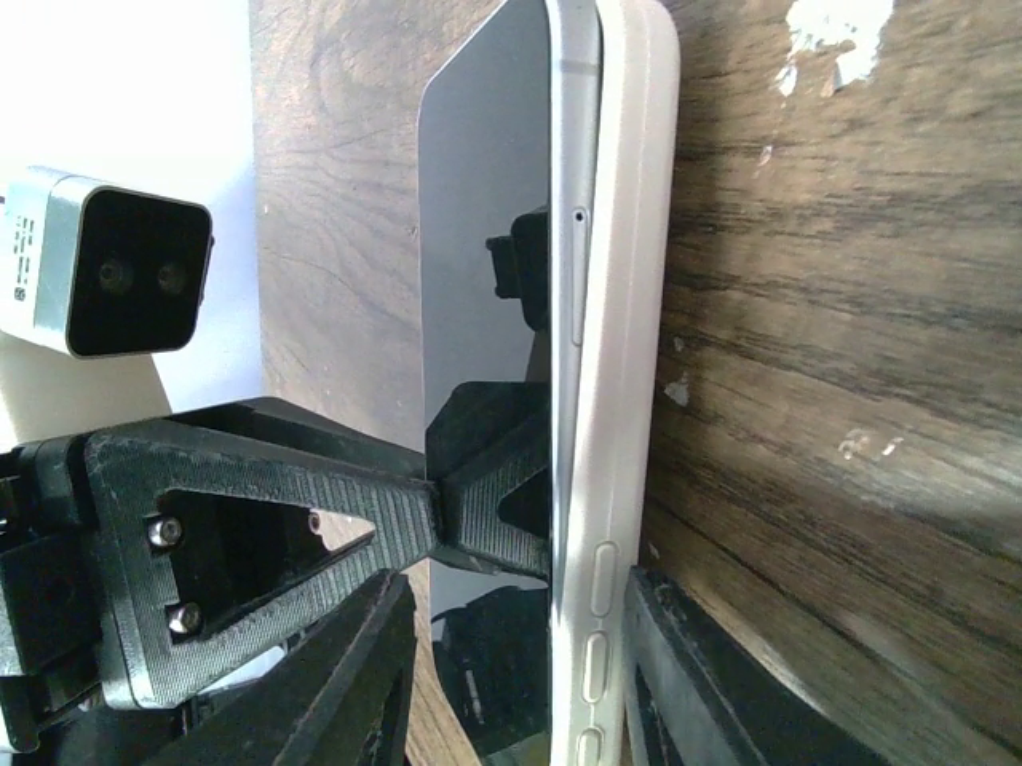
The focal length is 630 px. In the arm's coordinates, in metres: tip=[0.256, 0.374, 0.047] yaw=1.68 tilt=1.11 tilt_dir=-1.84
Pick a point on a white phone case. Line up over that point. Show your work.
White phone case: pixel (641, 35)
Where the gripper would land: (541, 602)
Gap right in the image ≈ 0.015 m
Gap up in the image ≈ 0.080 m
Image right, in the arm's axes = (cos(yaw), sin(yaw)) = (cos(1.68), sin(1.68)) = (-0.109, 0.994)
Image up, in the arm's axes = (-sin(yaw), cos(yaw)) = (-0.994, -0.109)
Move = gap right × image right + gap up × image up = 0.015 × (-0.109, 0.994) + 0.080 × (-0.994, -0.109) = (-0.081, 0.006) m
Goal = tip + move = (0.256, 0.374) + (-0.081, 0.006) = (0.175, 0.380) m
Distance to move = √((-0.081)² + 0.006²) = 0.081 m
Lined up before the move (within 0.02 m)? 0.081 ≥ 0.02, so no
